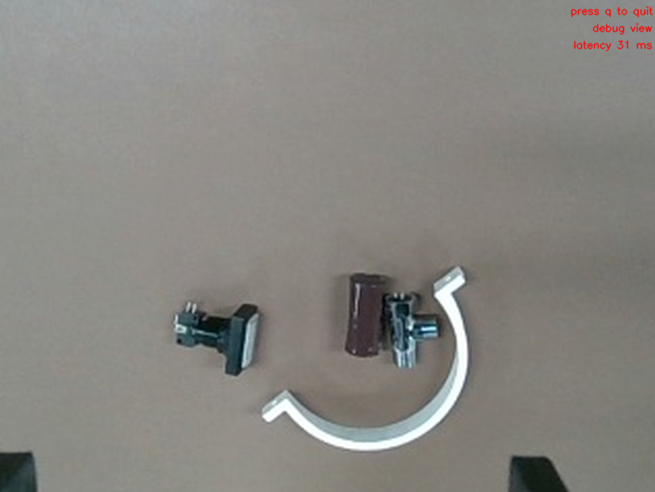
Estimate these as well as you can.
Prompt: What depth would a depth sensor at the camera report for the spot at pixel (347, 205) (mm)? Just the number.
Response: 631

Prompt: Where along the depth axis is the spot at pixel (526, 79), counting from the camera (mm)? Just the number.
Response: 602

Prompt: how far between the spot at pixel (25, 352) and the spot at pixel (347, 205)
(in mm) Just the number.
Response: 297

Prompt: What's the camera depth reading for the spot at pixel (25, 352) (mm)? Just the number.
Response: 672

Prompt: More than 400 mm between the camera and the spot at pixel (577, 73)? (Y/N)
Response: Y

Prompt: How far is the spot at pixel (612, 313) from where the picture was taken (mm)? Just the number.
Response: 646

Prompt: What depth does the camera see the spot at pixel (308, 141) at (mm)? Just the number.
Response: 620

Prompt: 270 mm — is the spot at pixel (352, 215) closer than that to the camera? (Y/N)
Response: N

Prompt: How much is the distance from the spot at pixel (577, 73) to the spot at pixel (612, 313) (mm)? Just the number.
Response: 194

